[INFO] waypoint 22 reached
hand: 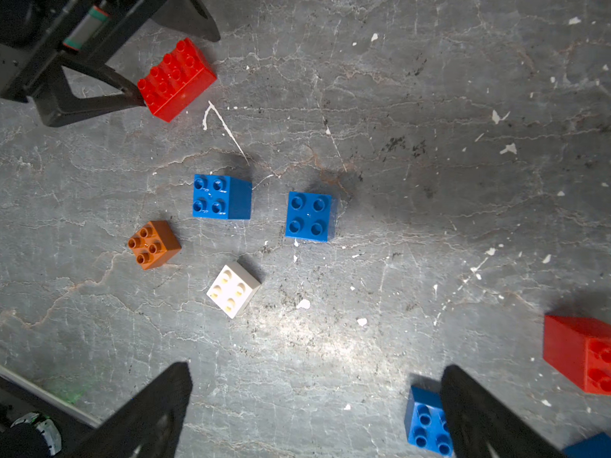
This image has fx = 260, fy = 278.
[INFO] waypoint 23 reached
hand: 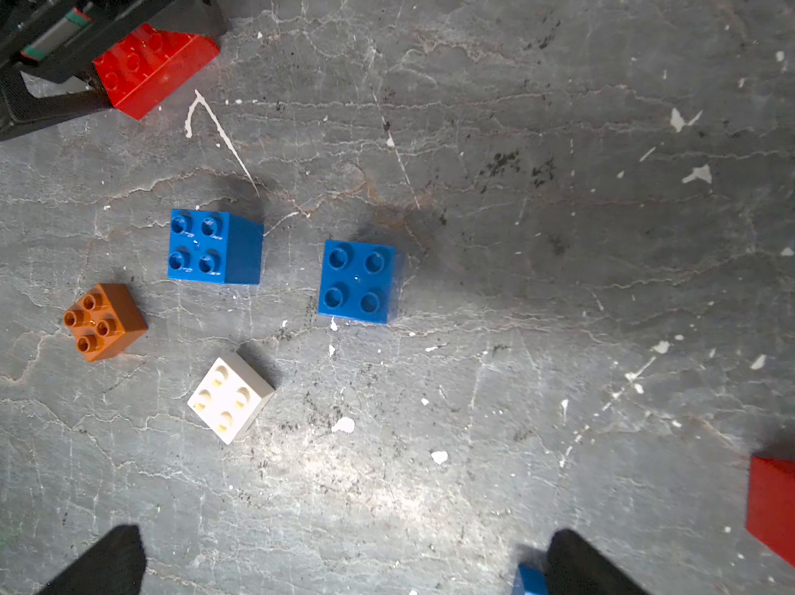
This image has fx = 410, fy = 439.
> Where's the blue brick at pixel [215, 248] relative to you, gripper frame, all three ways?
65 millimetres left / 25 millimetres up / 124 millimetres forward
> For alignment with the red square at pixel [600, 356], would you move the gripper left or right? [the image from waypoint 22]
Right
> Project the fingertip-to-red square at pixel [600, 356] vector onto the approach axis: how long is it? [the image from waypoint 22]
Around 42 millimetres
